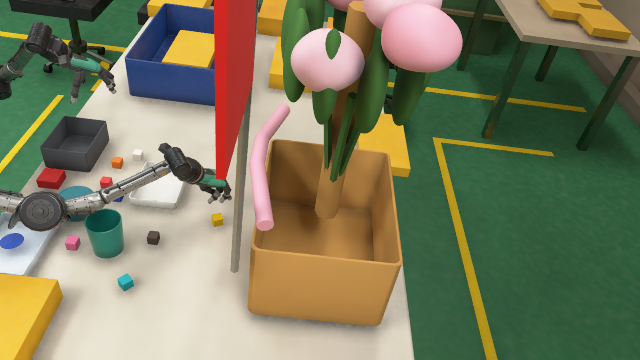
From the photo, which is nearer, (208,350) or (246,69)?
(246,69)

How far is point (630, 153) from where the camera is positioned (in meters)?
3.604

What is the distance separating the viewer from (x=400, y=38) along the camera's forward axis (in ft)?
2.440

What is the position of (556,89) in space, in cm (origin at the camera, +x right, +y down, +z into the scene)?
(201.1, -76.9, 423.8)

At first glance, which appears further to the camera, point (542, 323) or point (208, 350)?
point (542, 323)

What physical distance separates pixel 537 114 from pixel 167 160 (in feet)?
10.987

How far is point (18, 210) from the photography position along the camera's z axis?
3.822ft

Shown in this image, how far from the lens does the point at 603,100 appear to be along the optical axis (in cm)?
331.8

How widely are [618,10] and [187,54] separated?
170.57 inches

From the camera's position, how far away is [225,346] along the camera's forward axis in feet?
3.878

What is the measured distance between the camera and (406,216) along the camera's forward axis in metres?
2.791

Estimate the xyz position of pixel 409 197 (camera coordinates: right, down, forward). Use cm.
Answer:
(52.4, 10.2, 291.9)

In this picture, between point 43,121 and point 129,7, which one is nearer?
point 43,121

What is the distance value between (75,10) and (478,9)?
2.893 metres

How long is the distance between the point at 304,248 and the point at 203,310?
0.325m

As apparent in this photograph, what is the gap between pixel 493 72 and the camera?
4333mm

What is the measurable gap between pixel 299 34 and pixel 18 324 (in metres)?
0.868

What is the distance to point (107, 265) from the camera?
4.315 ft

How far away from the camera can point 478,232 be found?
2.767m

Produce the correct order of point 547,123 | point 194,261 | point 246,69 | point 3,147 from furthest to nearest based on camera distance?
point 547,123, point 3,147, point 194,261, point 246,69

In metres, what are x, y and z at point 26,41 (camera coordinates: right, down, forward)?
(-0.750, -0.354, 1.273)

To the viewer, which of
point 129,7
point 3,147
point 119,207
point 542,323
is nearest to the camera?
point 119,207

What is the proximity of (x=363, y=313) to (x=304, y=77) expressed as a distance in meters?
0.643
